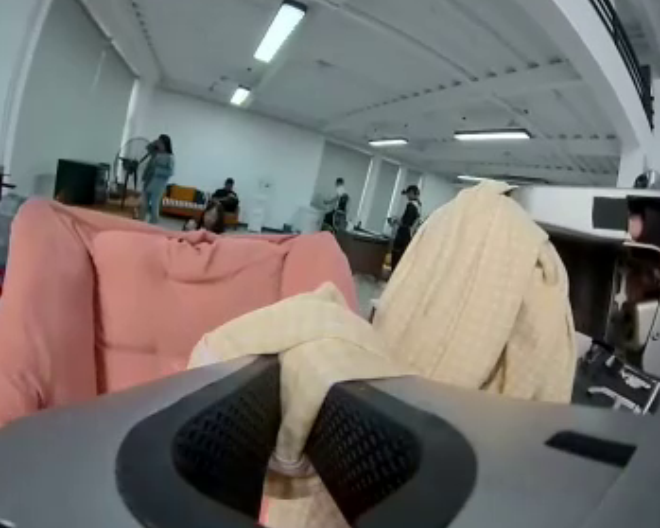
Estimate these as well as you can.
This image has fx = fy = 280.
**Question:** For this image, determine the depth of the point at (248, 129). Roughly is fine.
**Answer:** 538 cm from the camera.

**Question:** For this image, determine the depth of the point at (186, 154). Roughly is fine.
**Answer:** 509 cm from the camera.

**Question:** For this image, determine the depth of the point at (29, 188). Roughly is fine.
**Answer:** 178 cm from the camera.

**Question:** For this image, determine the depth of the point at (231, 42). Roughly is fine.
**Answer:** 309 cm from the camera.

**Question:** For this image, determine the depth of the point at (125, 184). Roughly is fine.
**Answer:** 348 cm from the camera.

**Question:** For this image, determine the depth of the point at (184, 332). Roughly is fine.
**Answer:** 49 cm from the camera.

